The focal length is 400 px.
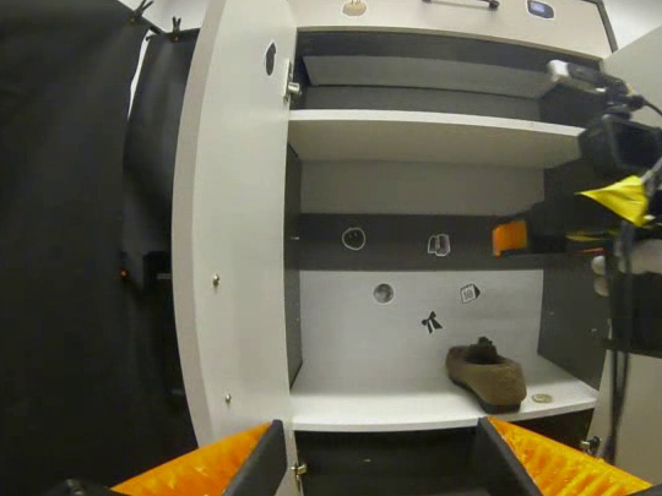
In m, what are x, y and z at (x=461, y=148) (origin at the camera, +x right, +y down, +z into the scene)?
(0.206, -0.184, 0.588)

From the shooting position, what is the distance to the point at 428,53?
1.761ft

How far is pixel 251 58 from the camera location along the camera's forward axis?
0.317 m

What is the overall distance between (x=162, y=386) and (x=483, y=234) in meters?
0.958

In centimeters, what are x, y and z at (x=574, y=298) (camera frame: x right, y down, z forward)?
(43.6, 10.4, 60.4)

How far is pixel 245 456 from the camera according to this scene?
0.393ft

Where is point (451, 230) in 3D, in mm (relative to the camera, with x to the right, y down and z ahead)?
(231, -38, 725)

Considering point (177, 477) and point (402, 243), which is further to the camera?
point (402, 243)

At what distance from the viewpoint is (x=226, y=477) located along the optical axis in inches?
4.05

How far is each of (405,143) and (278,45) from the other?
26.5 centimetres

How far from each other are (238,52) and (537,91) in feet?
2.039

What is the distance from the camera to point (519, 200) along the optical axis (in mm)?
713

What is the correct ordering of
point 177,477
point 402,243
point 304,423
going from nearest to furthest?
1. point 177,477
2. point 304,423
3. point 402,243

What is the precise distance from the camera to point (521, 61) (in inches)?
20.38

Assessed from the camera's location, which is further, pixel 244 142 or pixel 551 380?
pixel 551 380

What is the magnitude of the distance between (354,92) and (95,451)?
109.6 centimetres

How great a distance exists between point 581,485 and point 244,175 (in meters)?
0.338

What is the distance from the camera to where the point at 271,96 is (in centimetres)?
41.4

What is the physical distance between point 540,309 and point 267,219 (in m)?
0.607

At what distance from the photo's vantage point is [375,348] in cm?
74.0

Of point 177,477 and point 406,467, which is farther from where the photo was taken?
point 406,467

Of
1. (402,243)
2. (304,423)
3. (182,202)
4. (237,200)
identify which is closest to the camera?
(182,202)

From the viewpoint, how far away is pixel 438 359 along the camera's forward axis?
735mm
